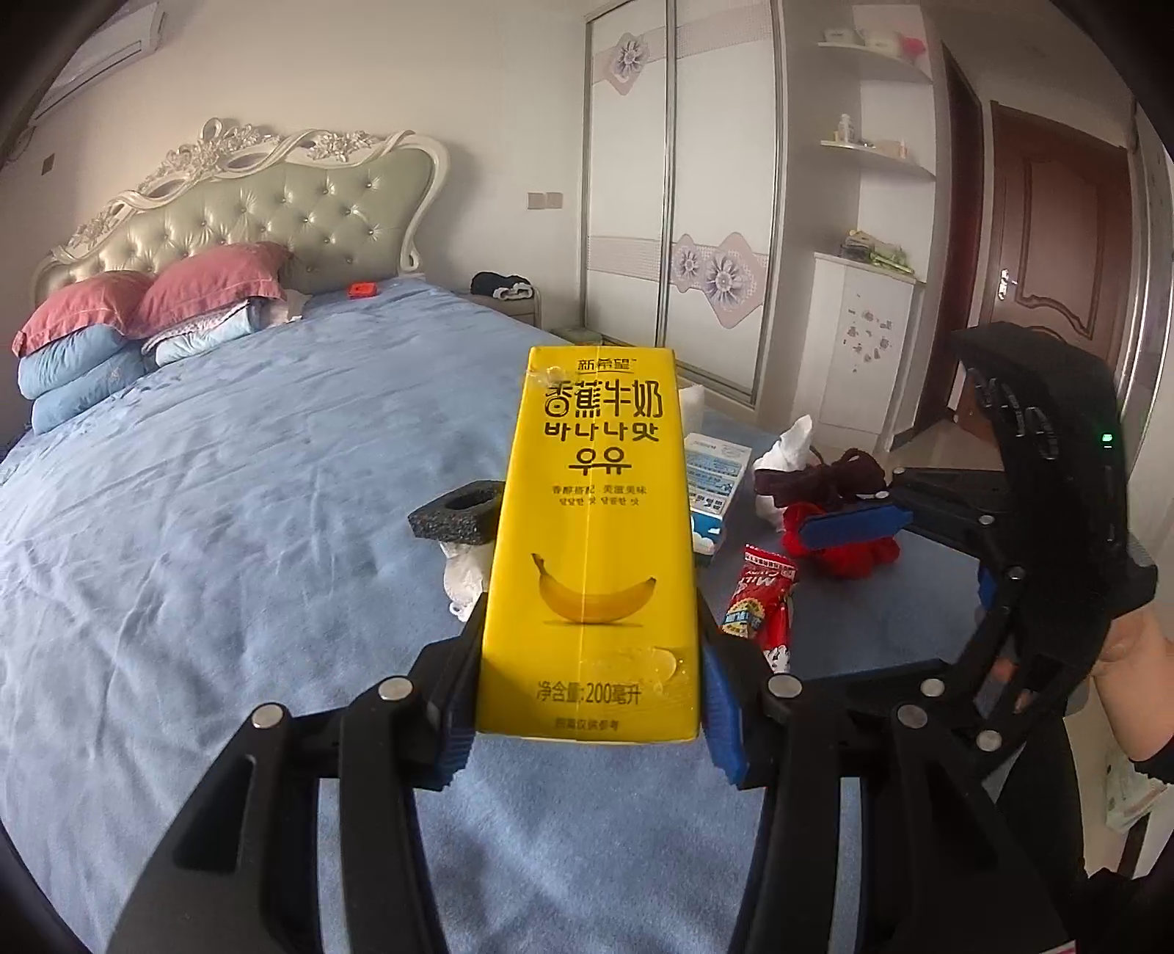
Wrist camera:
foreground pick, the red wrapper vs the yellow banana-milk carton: The yellow banana-milk carton.
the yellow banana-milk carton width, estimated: 46 mm.
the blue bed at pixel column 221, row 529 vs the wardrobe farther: The wardrobe.
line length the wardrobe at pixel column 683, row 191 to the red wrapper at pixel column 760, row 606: 1872 mm.
